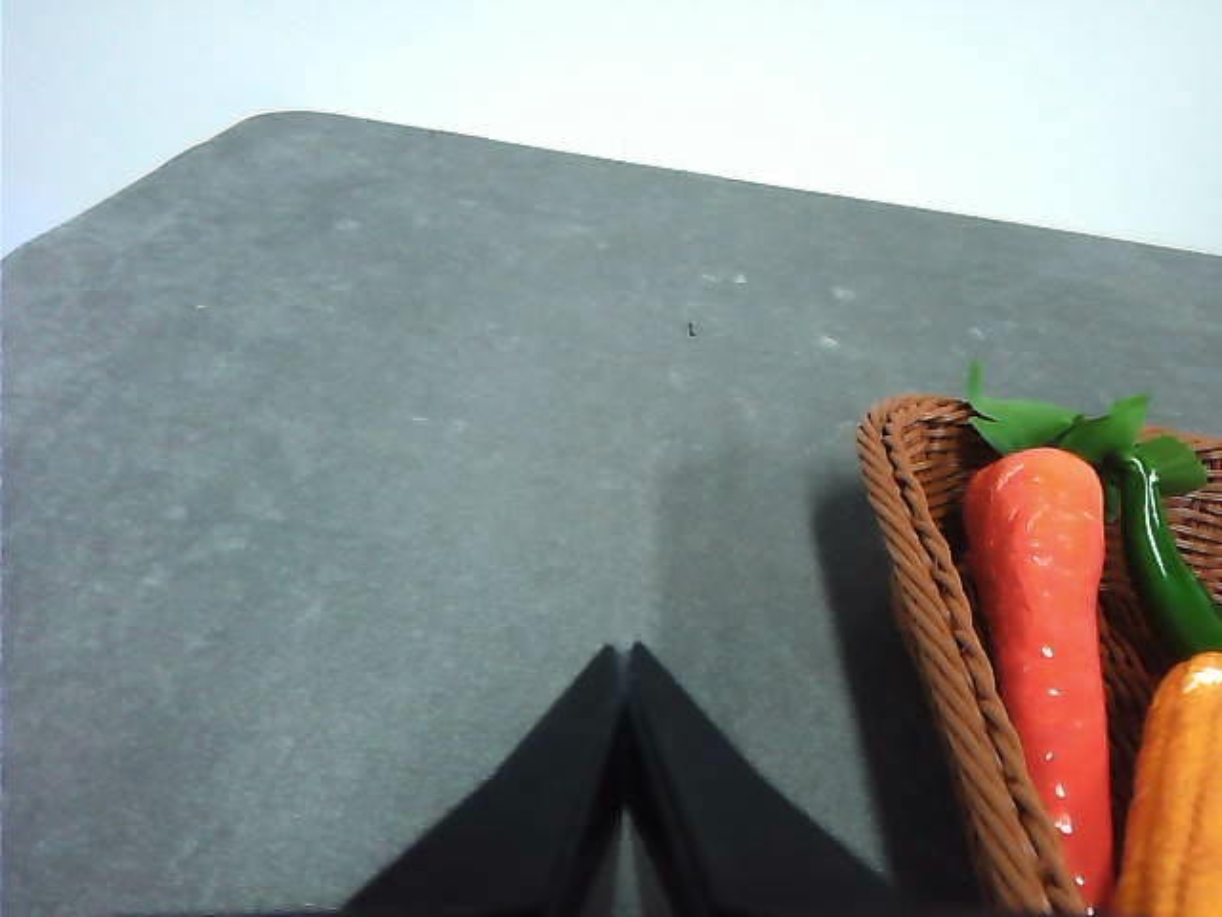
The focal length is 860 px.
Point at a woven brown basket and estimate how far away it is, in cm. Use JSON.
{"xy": [919, 447], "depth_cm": 30.3}
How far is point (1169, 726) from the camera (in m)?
0.23
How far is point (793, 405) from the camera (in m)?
0.43
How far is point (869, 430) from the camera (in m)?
0.29
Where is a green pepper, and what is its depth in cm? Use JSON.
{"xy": [1186, 616], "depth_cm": 27.8}
